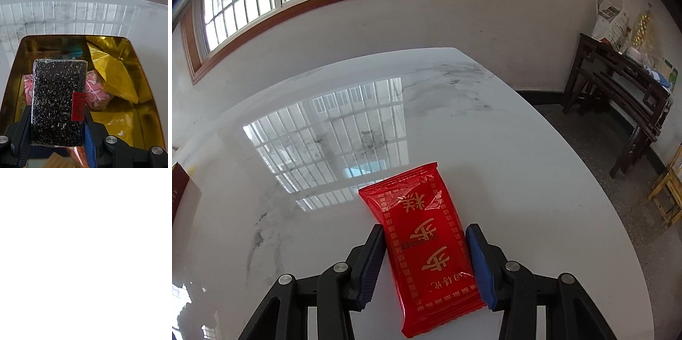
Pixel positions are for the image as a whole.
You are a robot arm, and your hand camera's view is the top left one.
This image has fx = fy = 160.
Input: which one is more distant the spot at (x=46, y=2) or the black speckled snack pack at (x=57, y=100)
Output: That's the spot at (x=46, y=2).
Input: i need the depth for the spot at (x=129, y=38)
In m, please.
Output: Estimated at 0.334 m.
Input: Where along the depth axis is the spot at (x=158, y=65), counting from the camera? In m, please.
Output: 0.294 m, roughly.
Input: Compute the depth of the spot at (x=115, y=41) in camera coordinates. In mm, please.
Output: Estimated at 251 mm.
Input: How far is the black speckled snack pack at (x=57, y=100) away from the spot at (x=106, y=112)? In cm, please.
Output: Looks like 12.5 cm.
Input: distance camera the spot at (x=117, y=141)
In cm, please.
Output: 7.8 cm.
